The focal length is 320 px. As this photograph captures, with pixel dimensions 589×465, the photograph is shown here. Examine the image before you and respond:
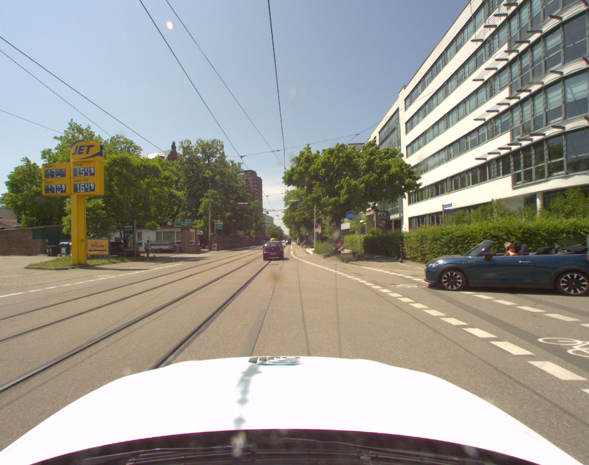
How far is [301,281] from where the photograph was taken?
11.7 metres

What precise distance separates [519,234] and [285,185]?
2045 cm

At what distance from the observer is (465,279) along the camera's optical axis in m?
9.19

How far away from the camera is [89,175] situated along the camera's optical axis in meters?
19.4

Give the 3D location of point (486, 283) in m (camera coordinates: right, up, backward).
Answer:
(5.08, -1.34, -8.93)

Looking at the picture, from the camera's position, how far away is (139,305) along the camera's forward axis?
7531 millimetres

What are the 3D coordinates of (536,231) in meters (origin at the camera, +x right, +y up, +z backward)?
(9.10, 0.02, -12.85)

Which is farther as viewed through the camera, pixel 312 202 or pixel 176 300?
pixel 312 202

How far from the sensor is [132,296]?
9.03 meters

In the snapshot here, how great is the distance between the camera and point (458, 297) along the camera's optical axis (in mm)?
8289

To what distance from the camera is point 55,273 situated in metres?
16.8

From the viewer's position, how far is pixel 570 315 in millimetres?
6269

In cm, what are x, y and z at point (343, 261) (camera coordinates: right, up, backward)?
(318, -194, -2170)

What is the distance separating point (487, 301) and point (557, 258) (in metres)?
2.27

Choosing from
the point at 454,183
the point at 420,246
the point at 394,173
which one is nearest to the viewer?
the point at 420,246

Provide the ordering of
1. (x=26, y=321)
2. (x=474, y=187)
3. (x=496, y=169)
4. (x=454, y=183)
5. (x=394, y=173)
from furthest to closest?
(x=454, y=183)
(x=474, y=187)
(x=496, y=169)
(x=394, y=173)
(x=26, y=321)

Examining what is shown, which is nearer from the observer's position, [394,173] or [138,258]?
[394,173]

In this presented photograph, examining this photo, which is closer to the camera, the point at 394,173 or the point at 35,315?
the point at 35,315

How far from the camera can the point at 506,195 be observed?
2399cm

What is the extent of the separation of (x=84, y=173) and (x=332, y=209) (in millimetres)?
16343

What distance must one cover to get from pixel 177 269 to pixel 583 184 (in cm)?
2300

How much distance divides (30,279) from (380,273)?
53.2 ft

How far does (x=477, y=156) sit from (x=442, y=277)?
22.4 metres
